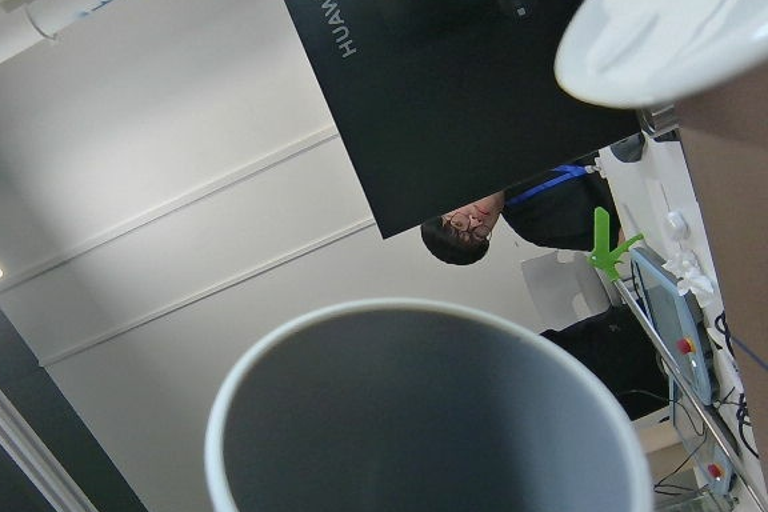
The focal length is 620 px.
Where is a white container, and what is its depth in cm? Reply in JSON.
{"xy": [411, 450], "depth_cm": 16.0}
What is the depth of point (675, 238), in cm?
108.5
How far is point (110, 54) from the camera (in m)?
2.594
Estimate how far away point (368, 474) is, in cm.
16.1
